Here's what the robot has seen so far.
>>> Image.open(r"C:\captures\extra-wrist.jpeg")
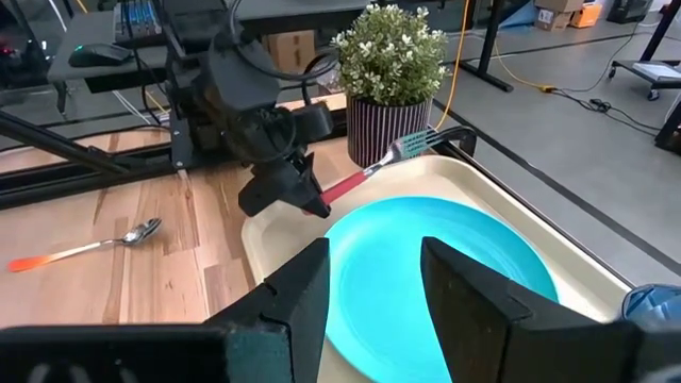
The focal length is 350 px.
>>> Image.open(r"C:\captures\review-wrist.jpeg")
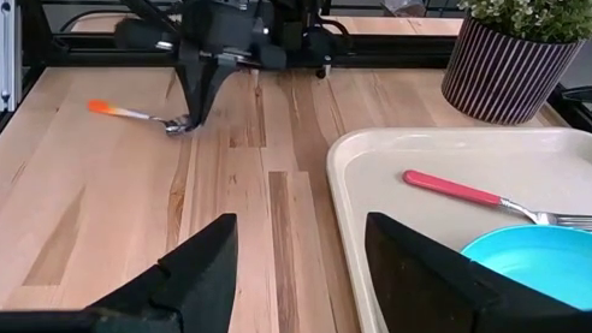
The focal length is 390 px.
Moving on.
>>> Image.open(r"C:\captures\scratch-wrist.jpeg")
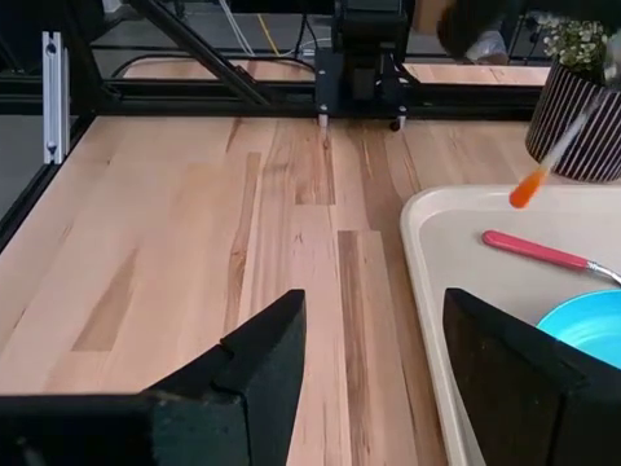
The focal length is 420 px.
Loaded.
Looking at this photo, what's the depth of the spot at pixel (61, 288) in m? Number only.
0.37
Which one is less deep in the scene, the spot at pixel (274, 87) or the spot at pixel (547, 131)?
spot at pixel (547, 131)
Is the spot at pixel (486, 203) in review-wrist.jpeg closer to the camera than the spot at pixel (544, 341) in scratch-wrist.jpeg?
no
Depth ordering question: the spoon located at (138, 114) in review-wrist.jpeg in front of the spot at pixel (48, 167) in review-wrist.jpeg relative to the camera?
no
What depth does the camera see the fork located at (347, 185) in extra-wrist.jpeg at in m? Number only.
0.44
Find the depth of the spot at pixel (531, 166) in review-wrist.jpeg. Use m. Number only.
0.46
